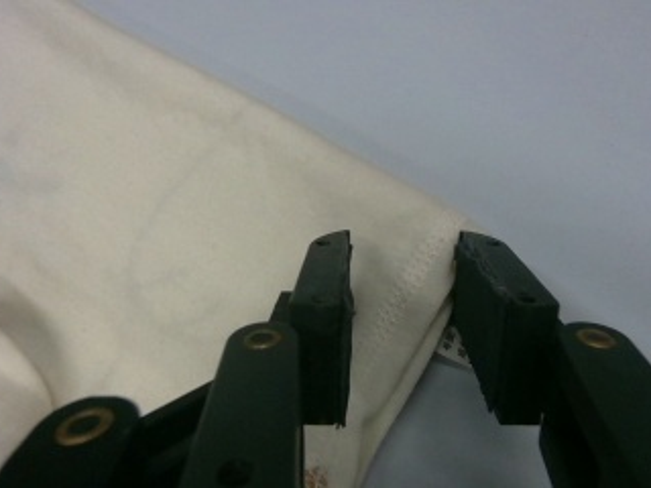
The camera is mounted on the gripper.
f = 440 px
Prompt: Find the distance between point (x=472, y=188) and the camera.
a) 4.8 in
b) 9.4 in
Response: a

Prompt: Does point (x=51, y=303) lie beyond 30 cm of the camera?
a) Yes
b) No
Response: b

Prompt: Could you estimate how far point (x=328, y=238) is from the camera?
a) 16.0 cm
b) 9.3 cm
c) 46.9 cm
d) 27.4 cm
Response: b

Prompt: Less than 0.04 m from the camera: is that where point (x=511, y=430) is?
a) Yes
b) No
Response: b

